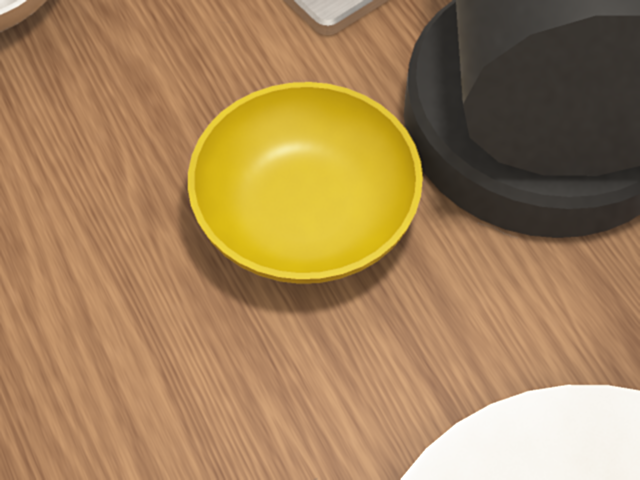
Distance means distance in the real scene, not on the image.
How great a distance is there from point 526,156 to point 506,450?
129mm

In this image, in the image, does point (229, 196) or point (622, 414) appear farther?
point (229, 196)

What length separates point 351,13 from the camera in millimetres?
559

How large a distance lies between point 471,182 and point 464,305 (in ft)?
0.19

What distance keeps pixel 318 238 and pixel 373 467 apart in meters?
0.11

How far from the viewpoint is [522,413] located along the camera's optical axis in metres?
0.44

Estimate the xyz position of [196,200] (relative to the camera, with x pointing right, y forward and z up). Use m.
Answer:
(-0.057, 0.477, 0.018)

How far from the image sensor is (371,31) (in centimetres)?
56.5

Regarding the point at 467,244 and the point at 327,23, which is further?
the point at 327,23

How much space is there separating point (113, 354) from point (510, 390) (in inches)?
7.11

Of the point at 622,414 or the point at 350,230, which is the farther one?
the point at 350,230

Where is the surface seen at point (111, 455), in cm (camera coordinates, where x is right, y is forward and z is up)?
(-9.1, 44.8, -9.4)

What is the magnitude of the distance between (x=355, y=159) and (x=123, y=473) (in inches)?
7.42

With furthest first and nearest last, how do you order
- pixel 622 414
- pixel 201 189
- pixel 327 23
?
pixel 327 23 → pixel 201 189 → pixel 622 414

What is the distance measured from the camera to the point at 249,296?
48.6 centimetres

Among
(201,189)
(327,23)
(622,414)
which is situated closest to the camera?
(622,414)

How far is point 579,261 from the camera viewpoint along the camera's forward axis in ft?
1.62

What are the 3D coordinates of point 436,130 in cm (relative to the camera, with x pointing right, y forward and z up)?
(5.5, 49.0, 5.2)

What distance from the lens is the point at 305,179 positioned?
513 millimetres

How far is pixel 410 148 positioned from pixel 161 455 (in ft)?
0.60

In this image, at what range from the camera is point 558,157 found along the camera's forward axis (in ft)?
1.51

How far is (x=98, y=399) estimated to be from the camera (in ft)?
1.51

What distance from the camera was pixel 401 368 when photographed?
1.533ft
